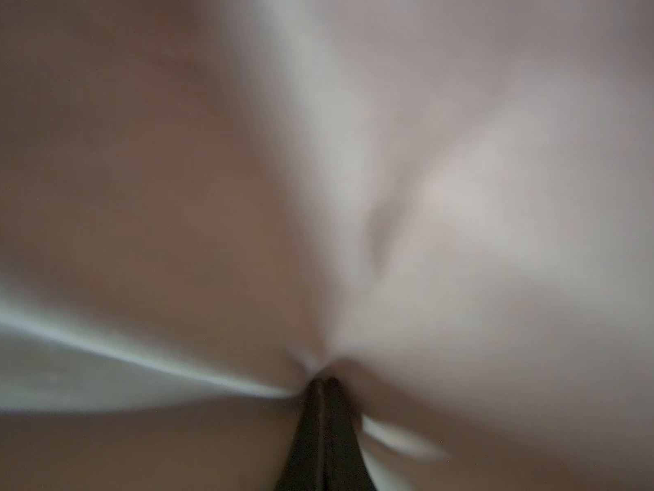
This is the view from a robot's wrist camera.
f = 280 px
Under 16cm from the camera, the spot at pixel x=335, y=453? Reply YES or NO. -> YES
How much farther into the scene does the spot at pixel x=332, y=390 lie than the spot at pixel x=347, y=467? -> Around 2.6cm
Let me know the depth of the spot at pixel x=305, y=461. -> Around 6.2cm
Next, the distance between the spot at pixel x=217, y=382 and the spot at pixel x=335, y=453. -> Around 5.0cm
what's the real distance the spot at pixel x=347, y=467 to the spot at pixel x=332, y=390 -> Around 2.6cm
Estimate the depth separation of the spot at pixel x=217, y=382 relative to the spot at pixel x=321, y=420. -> Around 2.1cm
